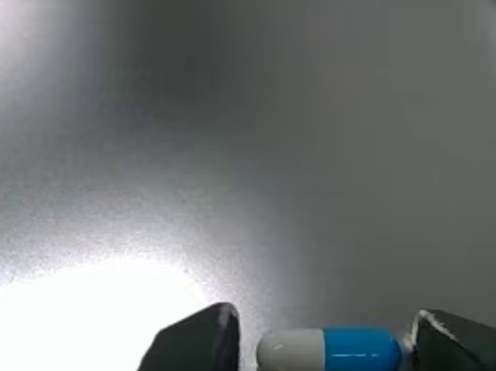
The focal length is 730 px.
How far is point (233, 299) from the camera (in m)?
0.105
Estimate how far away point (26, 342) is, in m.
0.100
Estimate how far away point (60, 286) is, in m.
0.104
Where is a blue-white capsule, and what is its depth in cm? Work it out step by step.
Location: (335, 353)
Opposite edges: (257, 355), (400, 355)
Apparent size = 400 - 257 = 143 px
Actual size ≈ 2.0 cm
Depth = focal length · actual size / apparent size = 730 · 2.0 / 143 = 10.2 cm
